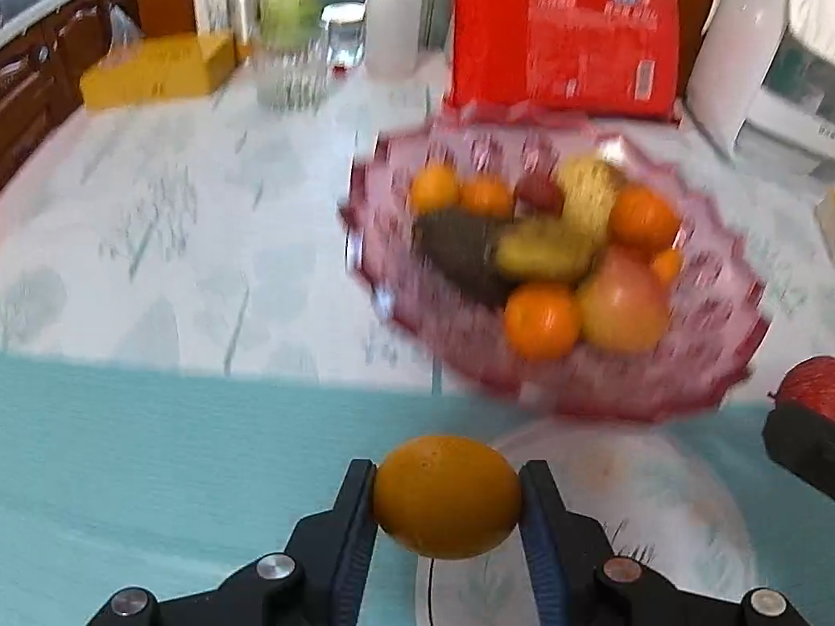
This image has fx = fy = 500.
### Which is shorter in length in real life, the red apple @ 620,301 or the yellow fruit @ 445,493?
the yellow fruit

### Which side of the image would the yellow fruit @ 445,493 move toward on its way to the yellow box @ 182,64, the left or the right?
left

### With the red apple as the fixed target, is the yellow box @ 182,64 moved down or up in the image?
down

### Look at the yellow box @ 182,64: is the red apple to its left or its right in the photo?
right

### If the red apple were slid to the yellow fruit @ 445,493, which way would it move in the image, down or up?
down

